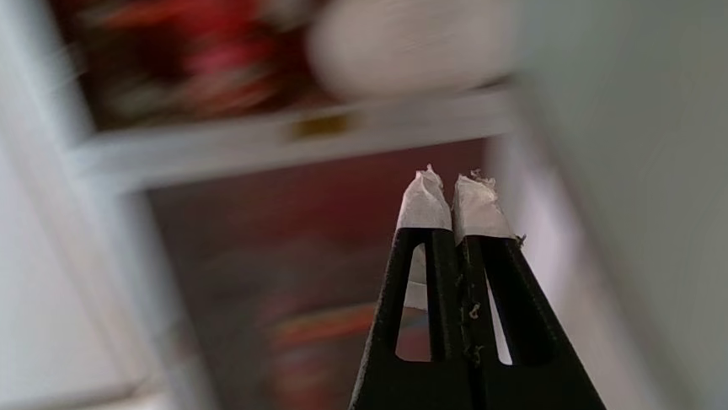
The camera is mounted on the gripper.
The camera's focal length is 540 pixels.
(1) Identify the one closer to the camera: pixel (343, 362) or pixel (499, 129). Return JSON.
Solution: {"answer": "pixel (499, 129)"}
(2) Any idea how far pixel (339, 216) is from pixel (499, 129) in metres? Return JSON.
Solution: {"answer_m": 0.284}
(3) I want to know how far pixel (329, 366) is from the camera. (Unit: metres) Return JSON.
Solution: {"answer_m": 1.080}
(4) I need to know which of pixel (339, 216) and pixel (71, 368) is farther from the camera. Return JSON.
Solution: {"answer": "pixel (71, 368)"}
(5) Work out how far pixel (261, 342) is from the camera's viewpoint. (Unit: metres) Return JSON.
Solution: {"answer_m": 1.002}
(6) I need the actual distance from pixel (343, 362) to pixel (329, 366), not the on-screen one. (Unit: metres) Return JSON.
Solution: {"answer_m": 0.028}
(7) For this image, determine the depth of pixel (270, 383). (Unit: metres) Return JSON.
Solution: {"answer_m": 1.074}
